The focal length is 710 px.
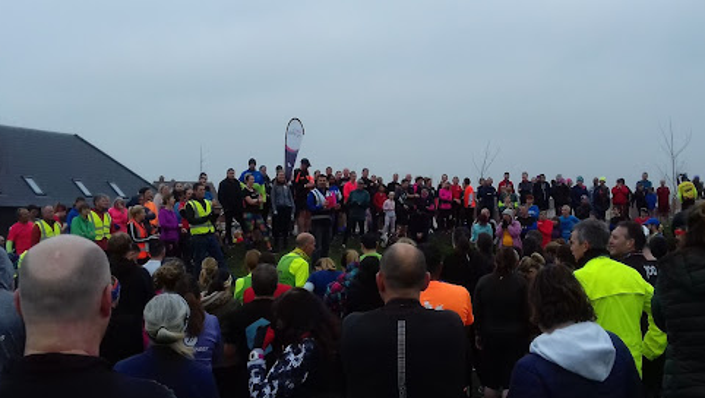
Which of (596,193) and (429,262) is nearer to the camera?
(429,262)

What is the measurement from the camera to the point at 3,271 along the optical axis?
4.52m

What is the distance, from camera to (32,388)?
191 cm

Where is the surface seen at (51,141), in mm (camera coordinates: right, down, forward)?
(-19587, -3763, 45782)

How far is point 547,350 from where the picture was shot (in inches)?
120

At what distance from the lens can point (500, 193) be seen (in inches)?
853

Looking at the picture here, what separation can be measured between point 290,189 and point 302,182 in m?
0.34

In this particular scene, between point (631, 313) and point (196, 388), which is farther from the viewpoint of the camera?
point (631, 313)

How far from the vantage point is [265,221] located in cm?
1732

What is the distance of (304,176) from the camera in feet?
55.1

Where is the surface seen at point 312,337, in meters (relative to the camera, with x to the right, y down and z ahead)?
(-0.22, 0.75, 3.83)

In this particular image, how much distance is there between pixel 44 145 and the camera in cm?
4473

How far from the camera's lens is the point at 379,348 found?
3.44 meters

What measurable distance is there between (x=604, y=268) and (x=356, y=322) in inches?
81.5

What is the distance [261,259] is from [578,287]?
4622 mm

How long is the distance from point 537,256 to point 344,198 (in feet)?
37.5

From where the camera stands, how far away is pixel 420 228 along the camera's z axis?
18.7 m

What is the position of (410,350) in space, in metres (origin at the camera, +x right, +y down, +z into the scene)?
(0.28, 0.73, 3.43)

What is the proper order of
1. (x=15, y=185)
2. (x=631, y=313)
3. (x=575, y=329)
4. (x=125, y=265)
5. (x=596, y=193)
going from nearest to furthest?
(x=575, y=329)
(x=631, y=313)
(x=125, y=265)
(x=596, y=193)
(x=15, y=185)

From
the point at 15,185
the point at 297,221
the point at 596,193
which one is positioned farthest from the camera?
the point at 15,185

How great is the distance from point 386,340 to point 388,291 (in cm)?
27

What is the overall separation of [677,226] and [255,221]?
31.8 feet

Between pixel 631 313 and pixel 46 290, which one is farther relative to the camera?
pixel 631 313
